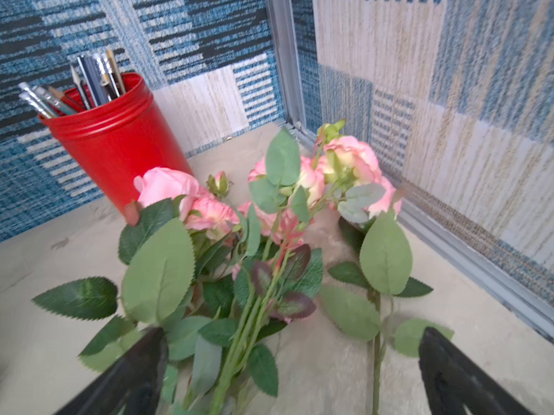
farther one between the red pen cup at [116, 145] and point [491, 307] ... red pen cup at [116, 145]
point [366, 201] observed depth (inches) ... 9.7
spatial distance the red pen cup at [116, 145] to point [264, 27] (inches) ... 13.0
camera range to point [264, 347] (inches) ... 7.3
point [264, 27] depth (from camera) (inches) ... 17.7
point [442, 408] to point [491, 307] straight line (inches) ... 7.6
distance from point [31, 398] to point [143, 341] (inches) ... 10.0
camera-to-point [143, 341] distance (inches) ... 3.5
